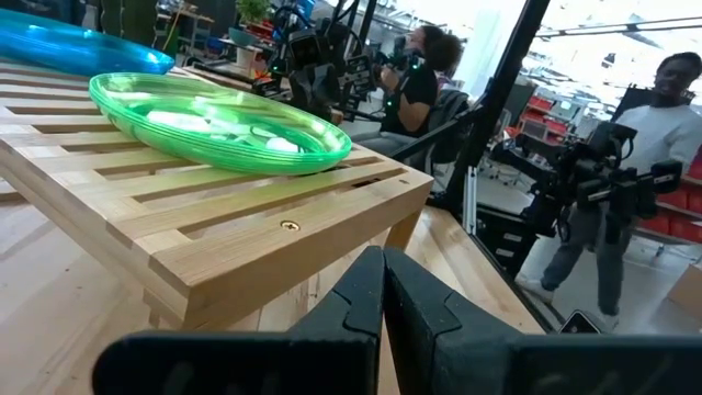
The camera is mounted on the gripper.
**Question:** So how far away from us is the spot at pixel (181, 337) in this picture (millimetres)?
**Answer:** 35 millimetres.

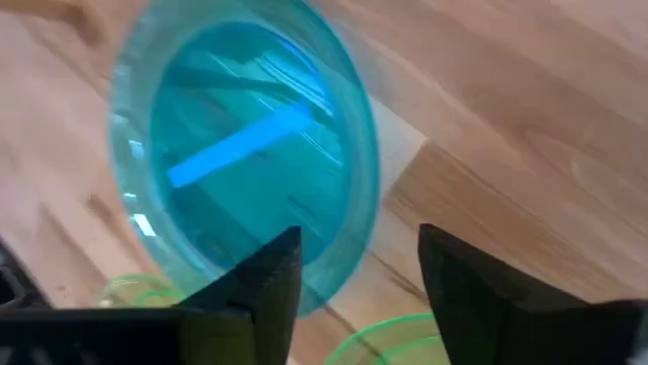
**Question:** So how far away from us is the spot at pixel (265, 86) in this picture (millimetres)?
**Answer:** 146 millimetres.

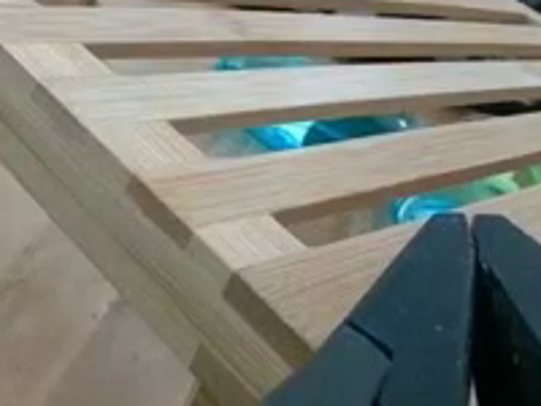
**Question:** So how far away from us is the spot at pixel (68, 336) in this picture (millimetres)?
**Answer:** 356 millimetres.

